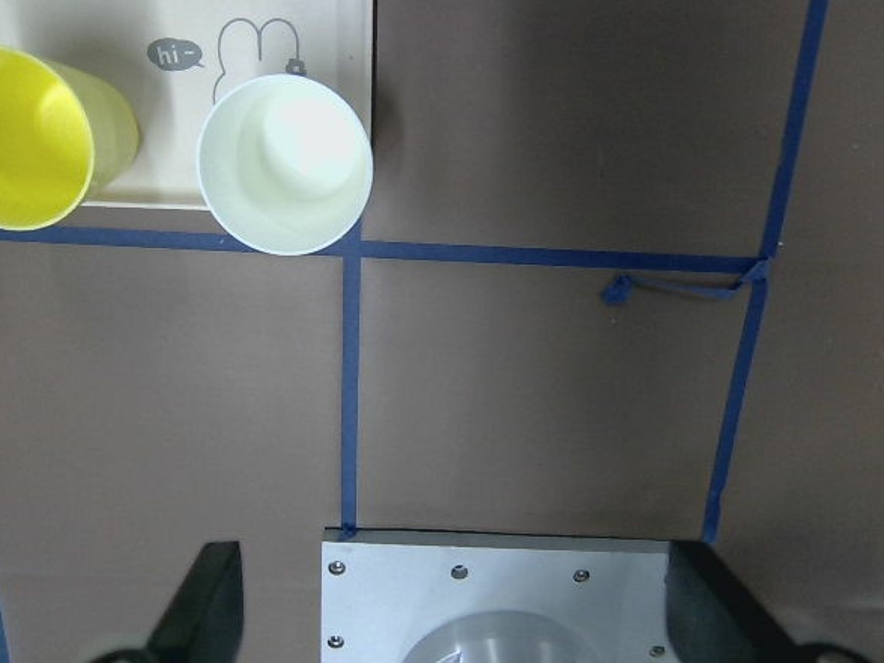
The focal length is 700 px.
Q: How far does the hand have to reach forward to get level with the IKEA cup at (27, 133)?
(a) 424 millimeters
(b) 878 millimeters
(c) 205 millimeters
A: (c) 205 millimeters
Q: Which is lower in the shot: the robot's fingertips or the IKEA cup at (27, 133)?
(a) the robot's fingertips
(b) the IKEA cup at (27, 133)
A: (a) the robot's fingertips
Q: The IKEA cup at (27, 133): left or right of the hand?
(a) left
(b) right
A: (a) left
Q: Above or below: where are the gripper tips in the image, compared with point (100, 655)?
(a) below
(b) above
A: (b) above
